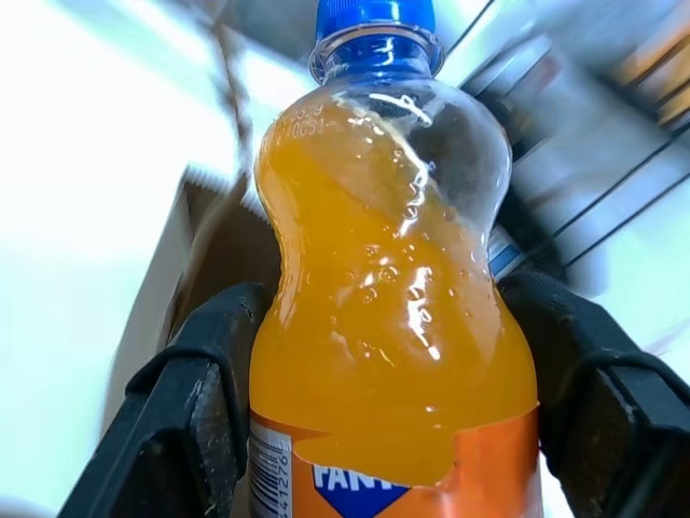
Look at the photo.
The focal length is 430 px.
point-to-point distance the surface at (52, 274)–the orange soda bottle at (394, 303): 24.8 cm
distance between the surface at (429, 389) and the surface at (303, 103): 6.3 cm
